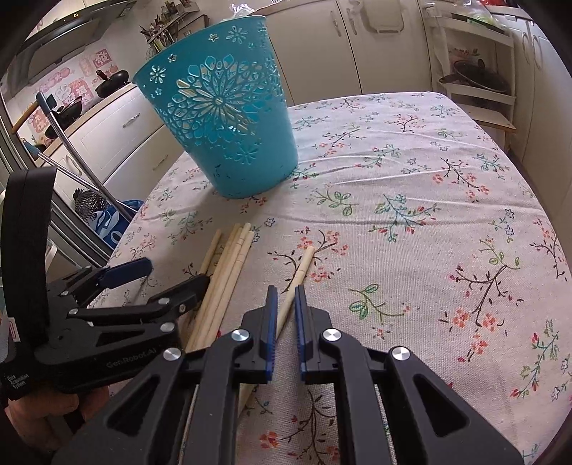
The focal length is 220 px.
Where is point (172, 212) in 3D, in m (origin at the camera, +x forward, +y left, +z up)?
(0.250, 0.145, 0.035)

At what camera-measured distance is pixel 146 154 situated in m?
1.021

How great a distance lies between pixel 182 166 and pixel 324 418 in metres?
0.387

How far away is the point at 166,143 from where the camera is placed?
1143mm

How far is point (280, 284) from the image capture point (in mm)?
142

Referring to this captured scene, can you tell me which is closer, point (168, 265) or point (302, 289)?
point (302, 289)

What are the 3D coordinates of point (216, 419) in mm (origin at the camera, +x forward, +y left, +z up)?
(40, 18, -46)

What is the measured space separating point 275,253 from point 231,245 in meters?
0.039

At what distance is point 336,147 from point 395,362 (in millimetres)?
218

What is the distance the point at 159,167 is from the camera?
1.128m

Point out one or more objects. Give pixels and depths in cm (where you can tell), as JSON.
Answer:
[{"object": "table", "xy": [429, 215], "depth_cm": 13.4}, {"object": "shelf rack", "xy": [478, 92]}]

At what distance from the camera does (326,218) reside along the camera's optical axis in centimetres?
16.5

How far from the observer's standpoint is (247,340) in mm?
76

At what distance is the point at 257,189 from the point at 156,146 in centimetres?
126.8

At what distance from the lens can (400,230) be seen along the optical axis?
136 millimetres

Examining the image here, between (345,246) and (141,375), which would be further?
(345,246)

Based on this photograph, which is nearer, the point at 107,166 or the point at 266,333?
the point at 266,333

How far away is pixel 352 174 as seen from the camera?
18.7 centimetres
